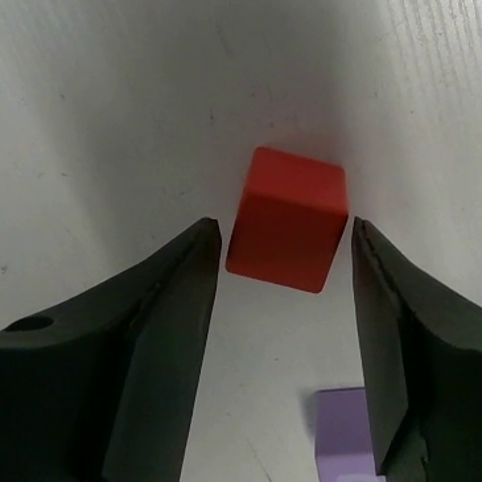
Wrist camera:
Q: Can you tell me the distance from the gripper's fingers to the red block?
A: Looks like 1.3 centimetres.
